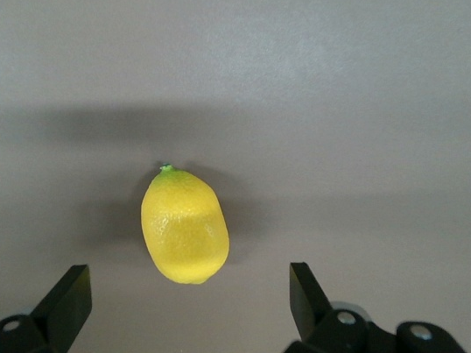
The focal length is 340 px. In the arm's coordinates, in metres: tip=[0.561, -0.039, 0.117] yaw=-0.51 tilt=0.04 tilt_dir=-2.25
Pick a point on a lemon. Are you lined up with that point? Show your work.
Lemon: pixel (185, 226)
Where the gripper would land: (196, 217)
Error right in the picture ≈ -0.007 m
Error up in the picture ≈ -0.005 m
Picture right, in the arm's axes = (cos(yaw), sin(yaw)) = (cos(-0.51), sin(-0.51)) = (0.873, -0.488)
Picture up, in the arm's axes = (-sin(yaw), cos(yaw)) = (0.488, 0.873)
Move = error right × picture right + error up × picture up = -0.007 × (0.873, -0.488) + (-0.005) × (0.488, 0.873) = (-0.009, -0.001) m
Target = tip + move = (0.561, -0.039) + (-0.009, -0.001) = (0.552, -0.040) m
Distance to move = √((-0.009)² + (-0.001)²) = 0.009 m
Lined up (within 0.02 m)? 0.009 < 0.02, so yes
